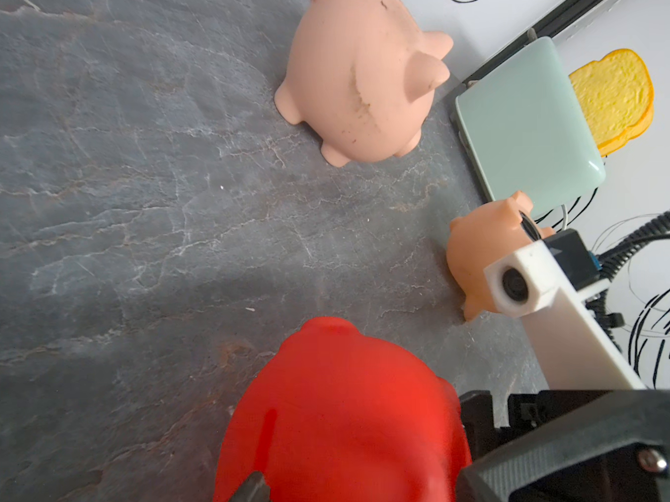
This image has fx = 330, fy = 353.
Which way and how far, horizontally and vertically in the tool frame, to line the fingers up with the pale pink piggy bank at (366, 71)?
right by 0.003 m; up by 0.109 m
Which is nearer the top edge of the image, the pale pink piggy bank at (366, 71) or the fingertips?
the pale pink piggy bank at (366, 71)
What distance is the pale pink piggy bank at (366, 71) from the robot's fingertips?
0.220 m
